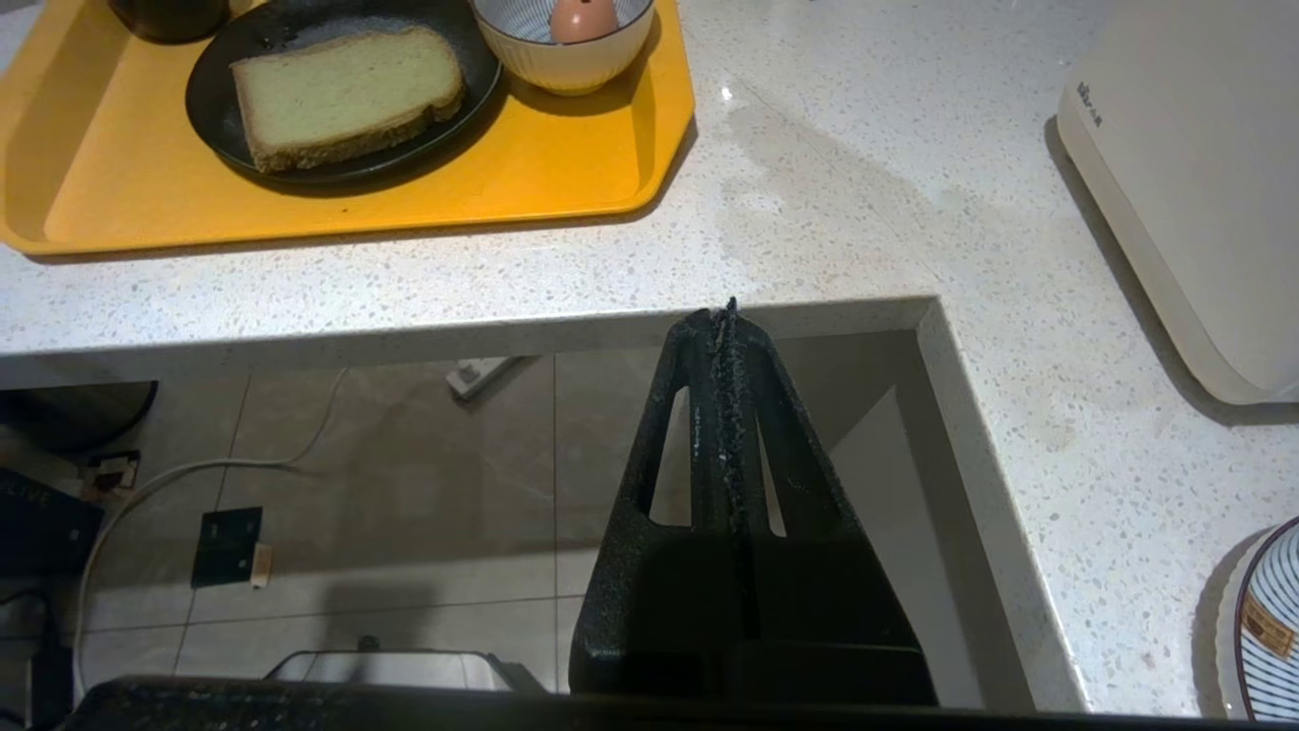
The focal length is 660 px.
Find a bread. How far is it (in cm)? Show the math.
Location: (340, 97)
Edges: (243, 121), (461, 71)
Size in the image = √((461 - 243)² + (121 - 71)²) = 224 px
Real size ≈ 13.9 cm
Distance = focal length · real size / size in the image = 660 · 13.9 / 224 = 41.0 cm
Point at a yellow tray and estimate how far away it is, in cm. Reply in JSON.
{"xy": [115, 184], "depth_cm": 42.7}
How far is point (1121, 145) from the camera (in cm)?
35.5
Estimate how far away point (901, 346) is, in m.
0.475
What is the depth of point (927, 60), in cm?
47.3
